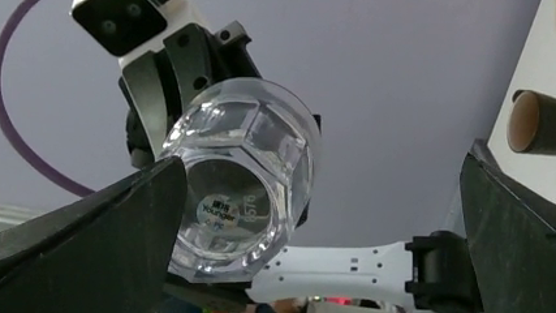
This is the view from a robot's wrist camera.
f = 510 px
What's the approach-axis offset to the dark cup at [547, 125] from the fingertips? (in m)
Approx. 0.234 m.
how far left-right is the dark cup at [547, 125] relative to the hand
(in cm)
21.3 cm to the right or so.
